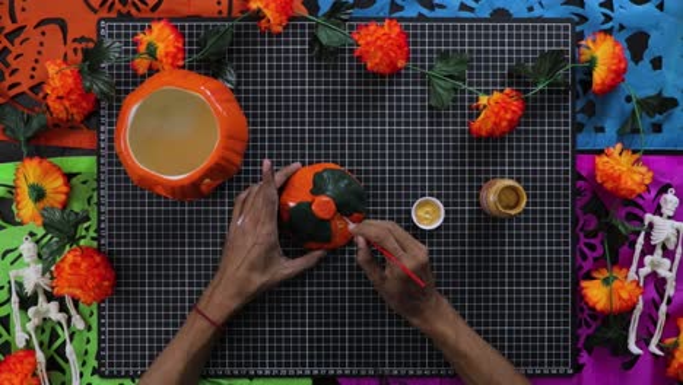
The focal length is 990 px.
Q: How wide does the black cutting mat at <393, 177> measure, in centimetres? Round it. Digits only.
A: 59
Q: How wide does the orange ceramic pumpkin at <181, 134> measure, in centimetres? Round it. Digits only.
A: 15
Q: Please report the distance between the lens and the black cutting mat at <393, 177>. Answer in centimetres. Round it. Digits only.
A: 125
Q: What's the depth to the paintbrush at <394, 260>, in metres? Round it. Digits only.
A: 1.15
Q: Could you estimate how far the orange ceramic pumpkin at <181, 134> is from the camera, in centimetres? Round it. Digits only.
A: 116
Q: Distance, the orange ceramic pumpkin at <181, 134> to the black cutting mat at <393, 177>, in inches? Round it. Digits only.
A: 11
